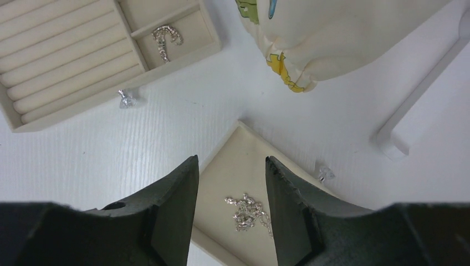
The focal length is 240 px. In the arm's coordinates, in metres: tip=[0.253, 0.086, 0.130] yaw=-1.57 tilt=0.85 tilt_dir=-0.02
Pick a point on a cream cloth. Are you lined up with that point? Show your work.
Cream cloth: at (320, 37)
Going straight down, the gripper lands at: (230, 144)
Error right in the picture ≈ 0.038 m
Error up in the picture ≈ 0.060 m
Picture right, in the arm's axes = (cos(yaw), sin(yaw)) = (cos(-1.57), sin(-1.57)) = (0.001, -1.000)
Picture up, in the arm's axes = (-sin(yaw), cos(yaw)) = (1.000, 0.001)
Move = error right * picture right + error up * picture up = 0.038 * (0.001, -1.000) + 0.060 * (1.000, 0.001) = (0.060, -0.038) m
New position = tip + move = (0.253, 0.086) + (0.060, -0.038) = (0.313, 0.048) m
Distance to move = sqrt(0.060^2 + (-0.038)^2) = 0.071 m
Lined up (within 0.02 m)? 0.071 >= 0.02, so no
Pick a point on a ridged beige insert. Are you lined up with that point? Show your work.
Ridged beige insert: at (78, 48)
Going straight down, the gripper lands at: (230, 144)
Error right in the picture ≈ -0.157 m
Error up in the picture ≈ 0.102 m
Picture right, in the arm's axes = (cos(yaw), sin(yaw)) = (cos(-1.57), sin(-1.57)) = (0.001, -1.000)
Picture up, in the arm's axes = (-sin(yaw), cos(yaw)) = (1.000, 0.001)
Move = error right * picture right + error up * picture up = -0.157 * (0.001, -1.000) + 0.102 * (1.000, 0.001) = (0.102, 0.157) m
New position = tip + move = (0.253, 0.086) + (0.102, 0.157) = (0.355, 0.243) m
Distance to move = sqrt(0.102^2 + 0.157^2) = 0.187 m
Lined up (within 0.02 m)? 0.187 >= 0.02, so no
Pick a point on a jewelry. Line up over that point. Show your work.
Jewelry: at (250, 211)
Going straight down, the gripper lands at: (230, 144)
Error right in the picture ≈ 0.022 m
Error up in the picture ≈ -0.078 m
Picture right, in the arm's axes = (cos(yaw), sin(yaw)) = (cos(-1.57), sin(-1.57)) = (0.001, -1.000)
Picture up, in the arm's axes = (-sin(yaw), cos(yaw)) = (1.000, 0.001)
Move = error right * picture right + error up * picture up = 0.022 * (0.001, -1.000) + (-0.078) * (1.000, 0.001) = (-0.078, -0.022) m
New position = tip + move = (0.253, 0.086) + (-0.078, -0.022) = (0.175, 0.064) m
Distance to move = sqrt((-0.078)^2 + (-0.022)^2) = 0.081 m
Already lined up (within 0.02 m)? 0.081 >= 0.02, so no
